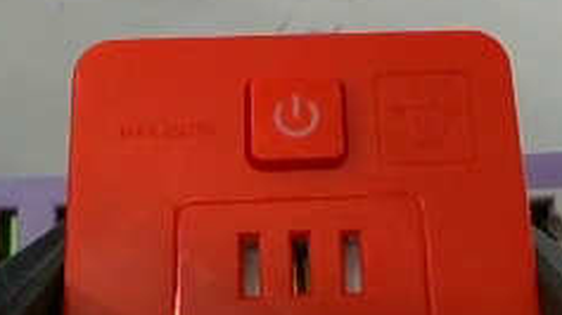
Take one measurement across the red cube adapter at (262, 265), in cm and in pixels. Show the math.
True span ≈ 5.7 cm
Edges: (64, 275), (533, 253)
Apparent span = √((533 − 64)² + (275 − 253)²) = 470 px
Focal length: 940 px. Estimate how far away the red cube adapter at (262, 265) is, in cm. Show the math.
Depth = focal length × true span / apparent span = 940 × 5.7 / 470 = 11.4 cm
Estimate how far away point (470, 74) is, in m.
0.120
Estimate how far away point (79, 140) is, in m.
0.118
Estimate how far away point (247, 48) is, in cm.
12.1
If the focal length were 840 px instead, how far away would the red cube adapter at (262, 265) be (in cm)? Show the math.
Depth = focal length × true span / apparent span = 840 × 5.7 / 470 = 10.2 cm
